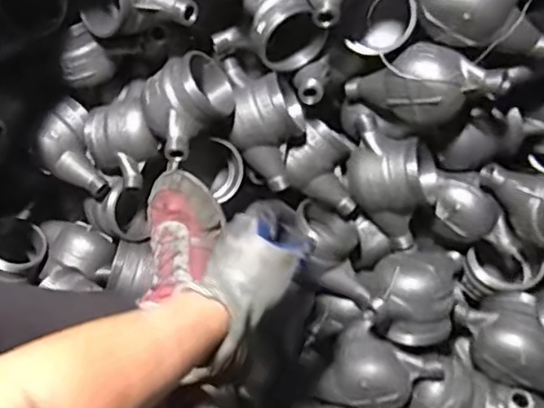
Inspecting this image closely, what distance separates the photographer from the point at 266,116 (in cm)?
62.3

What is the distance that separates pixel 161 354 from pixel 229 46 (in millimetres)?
380

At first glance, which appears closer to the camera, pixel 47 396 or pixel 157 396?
pixel 47 396

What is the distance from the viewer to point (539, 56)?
0.596 m

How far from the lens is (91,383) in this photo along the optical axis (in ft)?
1.062

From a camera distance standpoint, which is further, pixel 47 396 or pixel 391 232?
pixel 391 232

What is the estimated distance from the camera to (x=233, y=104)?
62.7 cm

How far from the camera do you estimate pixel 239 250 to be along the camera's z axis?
46.7cm

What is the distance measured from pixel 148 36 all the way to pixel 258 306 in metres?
0.355

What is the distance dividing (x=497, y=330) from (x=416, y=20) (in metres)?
0.351

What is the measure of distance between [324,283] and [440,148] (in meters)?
0.204

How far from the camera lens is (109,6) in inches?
24.01

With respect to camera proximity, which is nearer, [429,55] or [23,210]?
[429,55]

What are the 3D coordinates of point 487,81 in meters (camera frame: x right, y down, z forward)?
(0.197, -0.118, 0.592)

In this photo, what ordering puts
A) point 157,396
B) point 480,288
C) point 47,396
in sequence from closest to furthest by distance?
point 47,396, point 157,396, point 480,288

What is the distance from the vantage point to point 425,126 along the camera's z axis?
2.162ft

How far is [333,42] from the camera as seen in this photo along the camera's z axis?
25.87 inches

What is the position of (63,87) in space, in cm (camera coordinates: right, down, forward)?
(-24.8, -13.9, 63.6)

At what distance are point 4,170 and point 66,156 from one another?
3.93 inches

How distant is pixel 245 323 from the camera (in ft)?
1.429

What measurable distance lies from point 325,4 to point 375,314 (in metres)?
0.325

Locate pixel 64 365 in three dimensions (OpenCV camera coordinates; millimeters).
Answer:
(-119, 93, 312)

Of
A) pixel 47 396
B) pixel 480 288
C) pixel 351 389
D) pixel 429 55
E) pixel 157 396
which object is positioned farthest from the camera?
pixel 480 288
